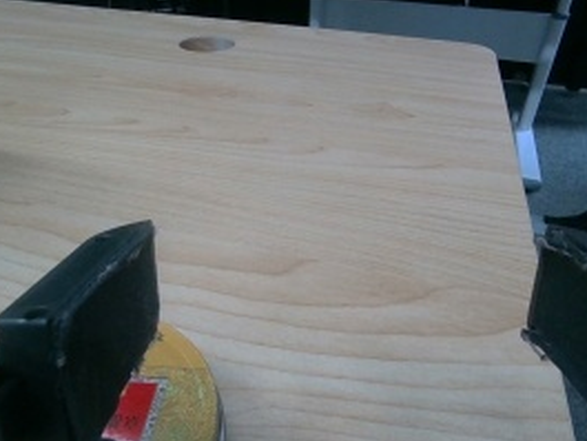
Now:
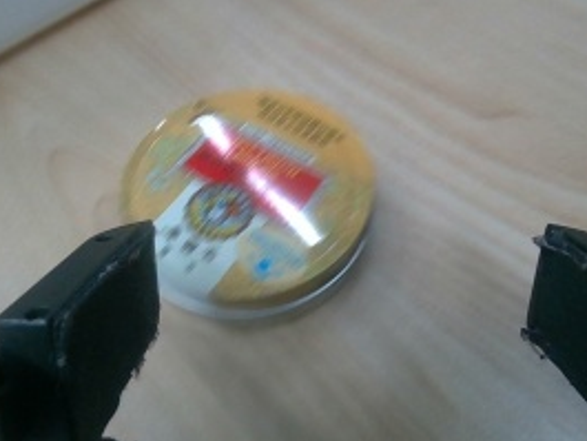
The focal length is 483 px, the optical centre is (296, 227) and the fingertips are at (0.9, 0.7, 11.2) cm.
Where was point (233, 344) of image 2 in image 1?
out of view
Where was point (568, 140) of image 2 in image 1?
[353, 268]
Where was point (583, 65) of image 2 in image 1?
[336, 209]
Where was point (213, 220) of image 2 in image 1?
out of view
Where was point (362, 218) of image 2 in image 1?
[212, 406]
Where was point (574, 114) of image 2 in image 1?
[348, 246]
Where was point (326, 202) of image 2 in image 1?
[169, 408]
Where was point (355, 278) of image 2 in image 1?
out of view
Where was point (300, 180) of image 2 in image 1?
[131, 398]
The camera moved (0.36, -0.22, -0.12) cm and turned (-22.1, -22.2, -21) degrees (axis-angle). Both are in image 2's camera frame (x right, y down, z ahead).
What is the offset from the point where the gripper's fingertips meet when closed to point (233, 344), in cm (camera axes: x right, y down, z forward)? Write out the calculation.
In image 1: out of view, so can't triangulate
Depth by eye ≈ 13.5 cm
Right of the camera = (x - centre x) × depth / focal length = (233 - 296) × 13.5 / 483 = -1.8 cm
Down from the camera = (y - centre y) × depth / focal length = (344 - 227) × 13.5 / 483 = 3.3 cm
Offset = (right, down, depth) - fingertips = (-1.8, 3.3, 13.5) - (0.9, 0.7, 11.2) = (-2.7, 2.6, 2.3) cm
Would closing now pinch that exact spot? no
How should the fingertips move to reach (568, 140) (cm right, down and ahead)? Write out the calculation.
In image 1: (353, 268)
Lens distortion: small, but the shift is too small to rely on once the turn is undone
Depth by eye ≈ 17.0 cm
Right of the camera = (x - centre x) × depth / focal length = (568 - 296) × 17.0 / 483 = 9.6 cm
Down from the camera = (y - centre y) × depth / focal length = (140 - 227) × 17.0 / 483 = -3.1 cm
Offset = (right, down, depth) - fingertips = (9.6, -3.1, 17.0) - (0.9, 0.7, 11.2) = (8.7, -3.8, 5.8) cm
Would closing now pinch that exact spot? no
